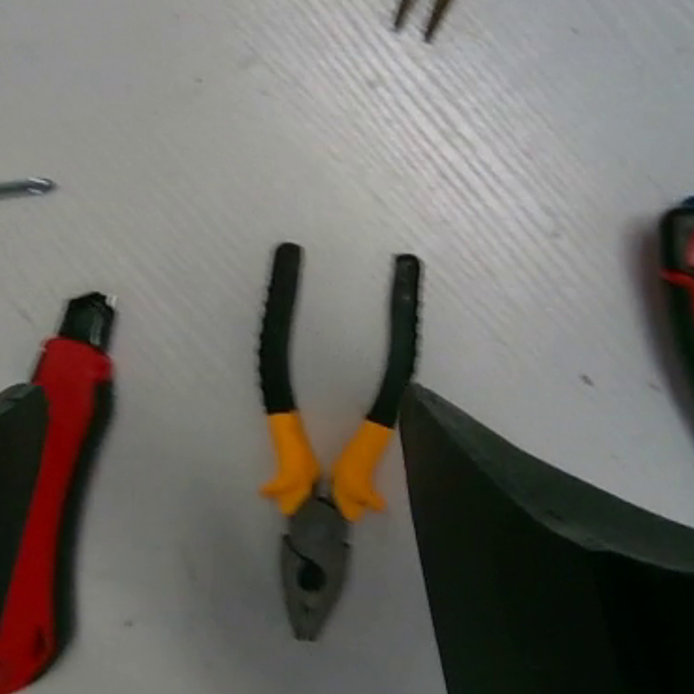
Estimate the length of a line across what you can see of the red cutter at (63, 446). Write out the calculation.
Actual size ≈ 15.2 cm
Edges: (25, 686), (88, 294)
Apparent size = √((88 - 25)² + (686 - 294)²) = 397 px
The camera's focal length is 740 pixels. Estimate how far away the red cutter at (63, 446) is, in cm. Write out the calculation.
Depth = focal length × actual size / apparent size = 740 × 15.2 / 397 = 28.3 cm
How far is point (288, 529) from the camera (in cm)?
26.6
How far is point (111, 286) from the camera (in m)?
0.283
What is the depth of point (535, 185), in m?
0.254
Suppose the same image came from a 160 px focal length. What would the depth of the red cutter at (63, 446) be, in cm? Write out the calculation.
Depth = focal length × actual size / apparent size = 160 × 15.2 / 397 = 6.1 cm
